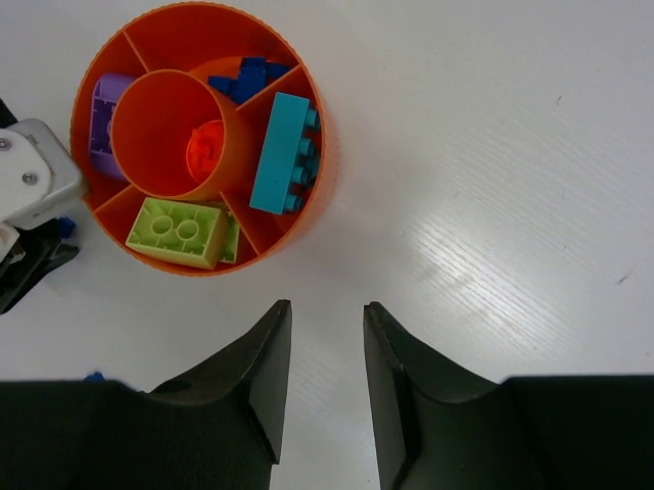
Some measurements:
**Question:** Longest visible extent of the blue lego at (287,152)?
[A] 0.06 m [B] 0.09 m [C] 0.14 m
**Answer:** [A]

